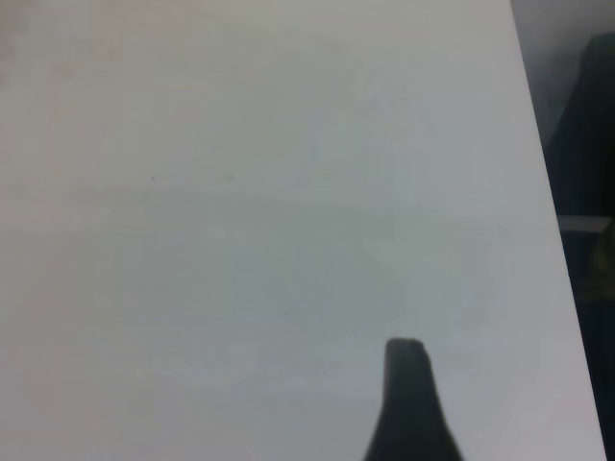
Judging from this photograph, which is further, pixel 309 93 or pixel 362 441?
pixel 309 93

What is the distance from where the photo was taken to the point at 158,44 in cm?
59.1

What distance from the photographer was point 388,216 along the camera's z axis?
0.510m

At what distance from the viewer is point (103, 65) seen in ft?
1.871

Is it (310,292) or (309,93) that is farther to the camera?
(309,93)

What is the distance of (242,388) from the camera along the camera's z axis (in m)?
0.423

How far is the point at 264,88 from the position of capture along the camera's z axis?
1.884ft

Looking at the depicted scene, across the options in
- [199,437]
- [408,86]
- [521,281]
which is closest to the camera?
[199,437]

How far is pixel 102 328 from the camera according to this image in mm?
436

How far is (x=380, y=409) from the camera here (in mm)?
425

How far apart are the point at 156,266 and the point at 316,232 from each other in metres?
0.134

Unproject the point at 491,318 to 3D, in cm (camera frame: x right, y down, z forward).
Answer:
(15.1, 6.6, 46.9)

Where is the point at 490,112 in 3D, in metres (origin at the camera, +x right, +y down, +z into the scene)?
(0.186, -0.122, 0.583)

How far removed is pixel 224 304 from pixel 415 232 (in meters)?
0.175

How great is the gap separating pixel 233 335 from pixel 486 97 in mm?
355

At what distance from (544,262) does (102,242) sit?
0.367 metres

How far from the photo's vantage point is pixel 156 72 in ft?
1.879

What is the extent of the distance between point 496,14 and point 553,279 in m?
0.334

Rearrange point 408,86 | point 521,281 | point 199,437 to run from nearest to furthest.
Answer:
point 199,437
point 521,281
point 408,86

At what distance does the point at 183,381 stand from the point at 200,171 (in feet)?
0.620

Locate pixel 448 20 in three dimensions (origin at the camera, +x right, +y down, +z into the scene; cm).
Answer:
(16.1, -23.8, 65.2)

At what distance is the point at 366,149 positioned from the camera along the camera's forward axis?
546 millimetres

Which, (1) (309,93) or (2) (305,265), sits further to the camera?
(1) (309,93)
